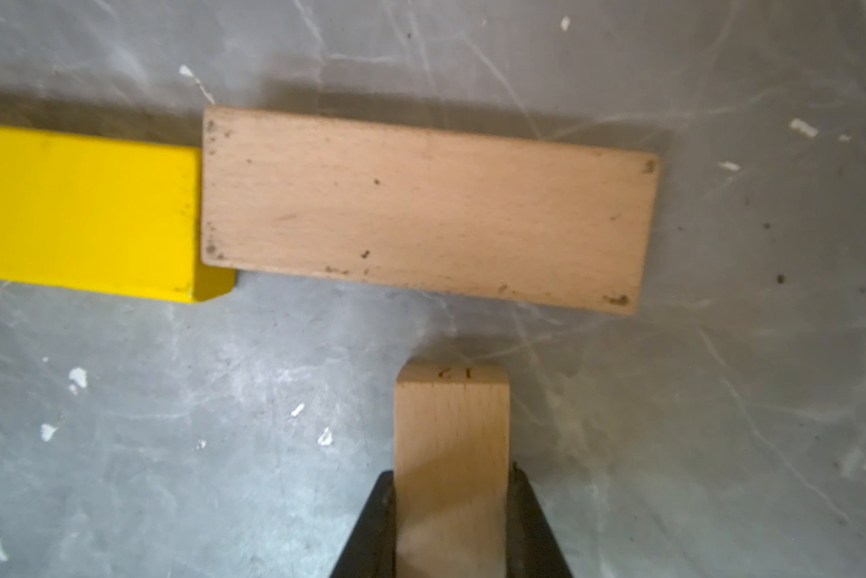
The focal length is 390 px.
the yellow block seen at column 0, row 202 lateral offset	9.4 cm to the left.
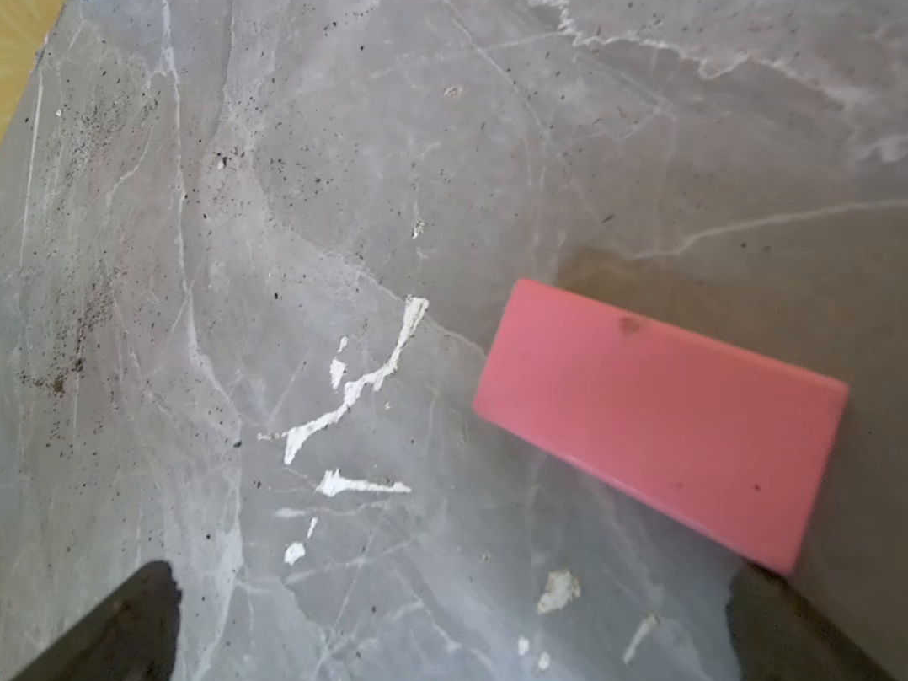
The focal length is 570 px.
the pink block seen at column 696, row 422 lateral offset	4.0 cm to the right.
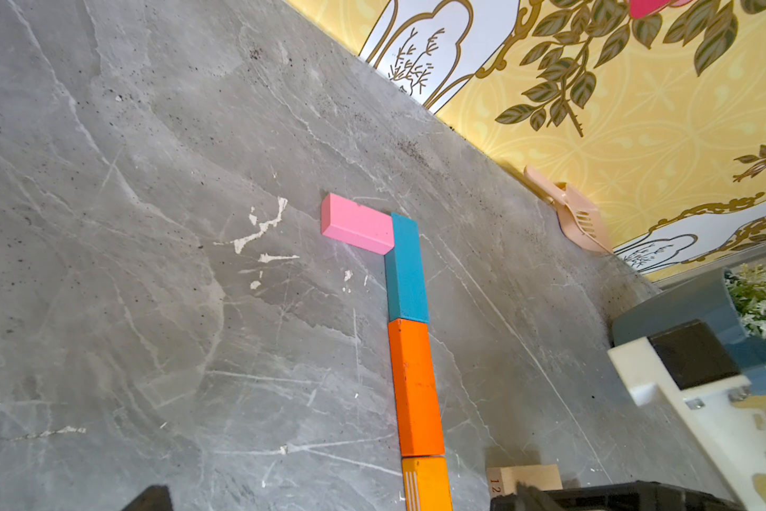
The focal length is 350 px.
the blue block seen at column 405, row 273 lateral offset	5.5 cm to the right.
